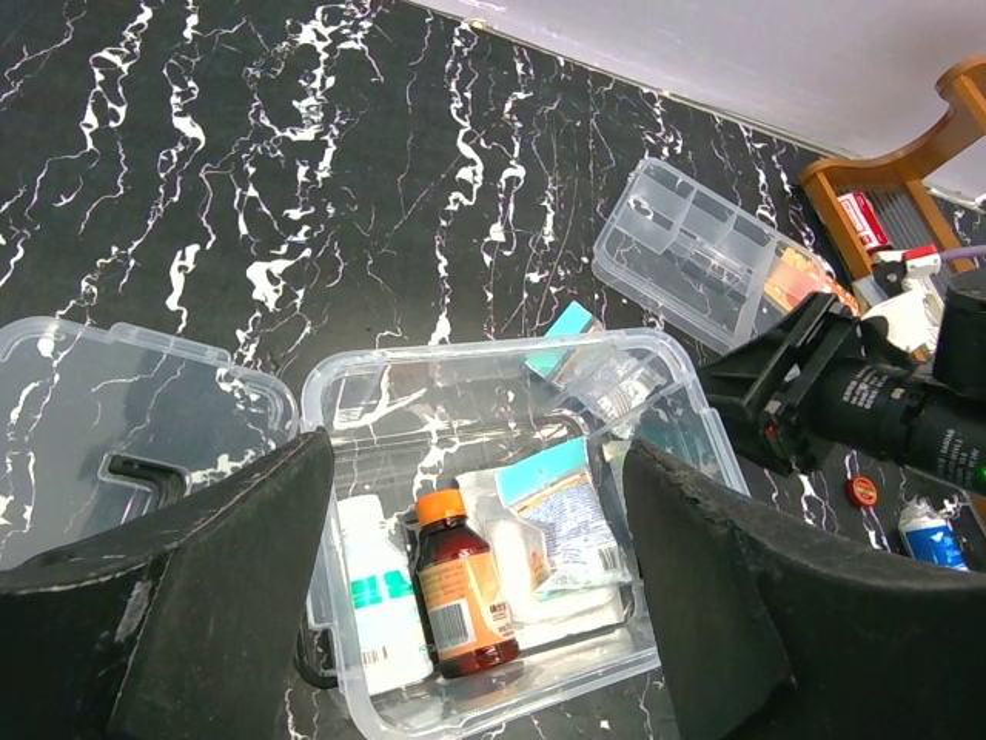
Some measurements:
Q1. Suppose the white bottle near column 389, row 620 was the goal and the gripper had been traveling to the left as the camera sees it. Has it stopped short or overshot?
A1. Stopped short.

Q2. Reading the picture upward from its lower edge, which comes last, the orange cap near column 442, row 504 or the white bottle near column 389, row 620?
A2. The orange cap.

